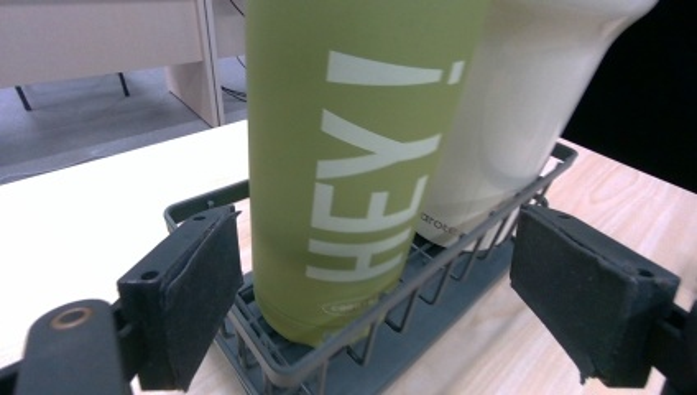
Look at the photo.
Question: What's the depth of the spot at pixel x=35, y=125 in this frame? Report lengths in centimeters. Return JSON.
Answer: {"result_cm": 158.9}

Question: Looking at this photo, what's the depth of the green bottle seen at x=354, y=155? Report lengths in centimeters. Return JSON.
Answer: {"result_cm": 9.9}

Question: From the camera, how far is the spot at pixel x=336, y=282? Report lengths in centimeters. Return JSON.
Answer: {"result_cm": 13.0}

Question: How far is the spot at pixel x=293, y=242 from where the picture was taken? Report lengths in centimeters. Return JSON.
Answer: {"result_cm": 12.2}

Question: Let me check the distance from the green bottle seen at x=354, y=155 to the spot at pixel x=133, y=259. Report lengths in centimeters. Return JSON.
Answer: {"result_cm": 23.0}

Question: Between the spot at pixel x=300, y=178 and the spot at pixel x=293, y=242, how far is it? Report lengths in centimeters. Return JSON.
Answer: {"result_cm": 2.7}

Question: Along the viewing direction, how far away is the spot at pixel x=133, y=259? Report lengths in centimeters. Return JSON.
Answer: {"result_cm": 25.7}

